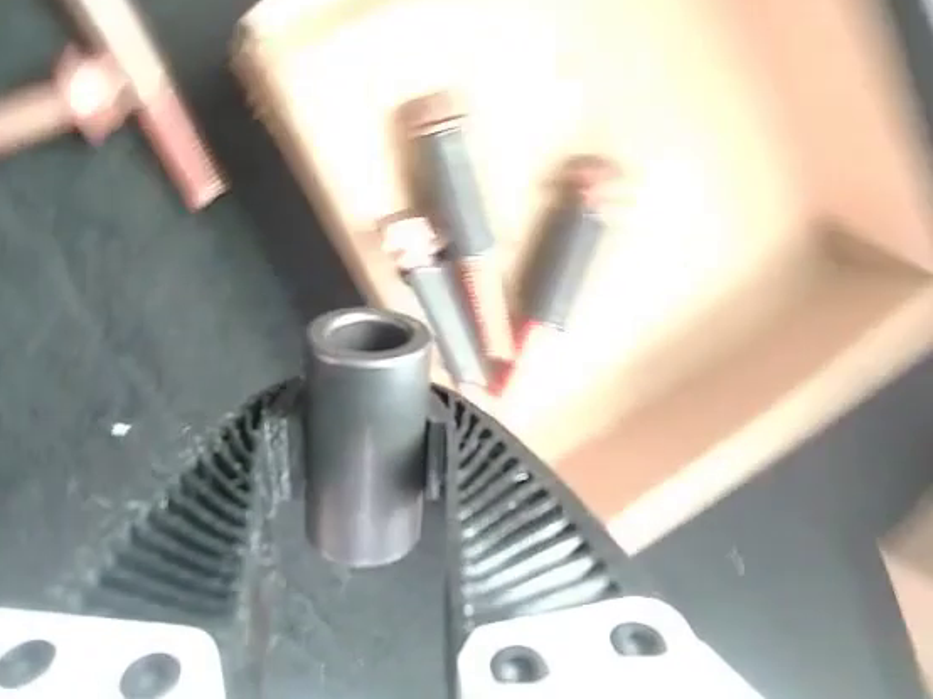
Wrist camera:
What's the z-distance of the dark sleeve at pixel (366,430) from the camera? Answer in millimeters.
Roughly 114mm from the viewpoint.
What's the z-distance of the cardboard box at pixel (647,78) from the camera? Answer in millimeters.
Roughly 246mm from the viewpoint.
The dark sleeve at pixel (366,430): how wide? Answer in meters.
Probably around 0.019m.
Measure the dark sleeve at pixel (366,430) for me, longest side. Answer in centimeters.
Estimated 4.2cm.
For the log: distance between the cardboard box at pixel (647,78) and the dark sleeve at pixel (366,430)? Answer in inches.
About 7.1in.
